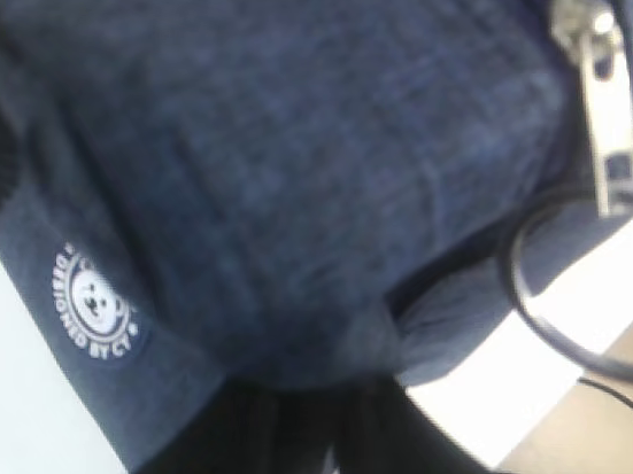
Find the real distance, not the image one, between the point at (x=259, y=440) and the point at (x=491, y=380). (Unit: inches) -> About 7.1 inches.
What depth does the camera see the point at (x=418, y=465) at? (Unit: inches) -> About 2.8 inches.
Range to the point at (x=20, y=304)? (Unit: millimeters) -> About 215 millimeters.
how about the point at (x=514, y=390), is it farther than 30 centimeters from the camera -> No.
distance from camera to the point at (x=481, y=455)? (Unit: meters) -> About 0.228 meters.
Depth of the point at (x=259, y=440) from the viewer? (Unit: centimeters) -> About 7.8 centimeters.
